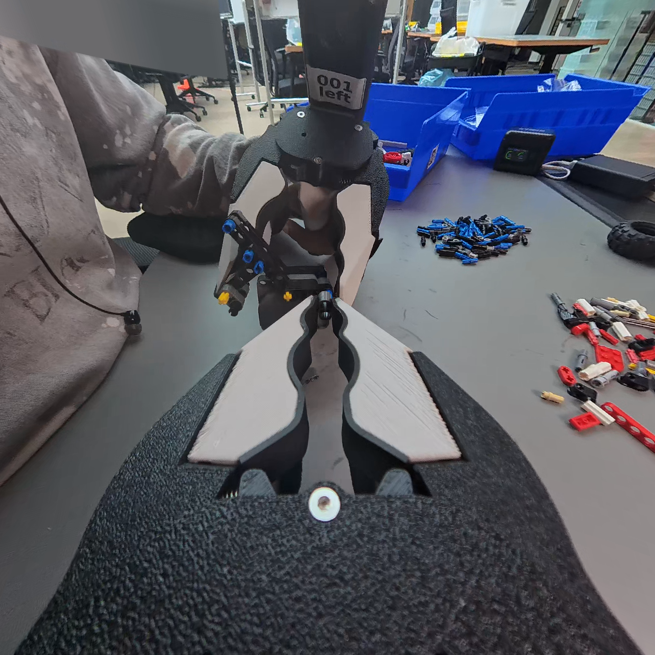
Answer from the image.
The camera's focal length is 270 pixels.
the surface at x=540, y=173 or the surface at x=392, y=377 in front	the surface at x=392, y=377
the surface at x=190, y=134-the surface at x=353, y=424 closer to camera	the surface at x=353, y=424
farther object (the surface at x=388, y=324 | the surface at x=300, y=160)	the surface at x=388, y=324
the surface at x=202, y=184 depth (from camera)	12.6 inches
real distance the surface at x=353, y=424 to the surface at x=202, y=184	13.8 inches
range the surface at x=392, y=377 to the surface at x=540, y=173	24.0 inches
